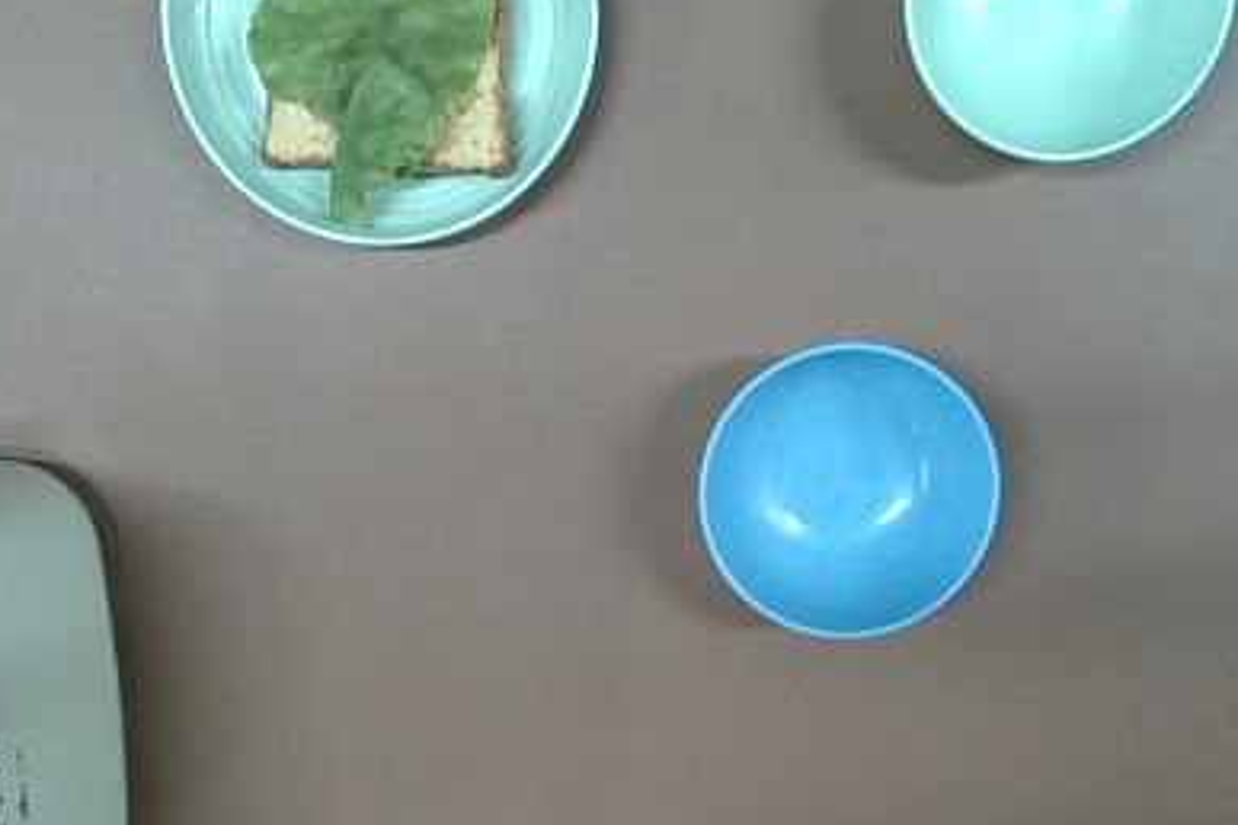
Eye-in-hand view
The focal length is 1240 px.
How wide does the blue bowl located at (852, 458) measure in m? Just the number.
0.137
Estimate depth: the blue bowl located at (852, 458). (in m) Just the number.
0.596
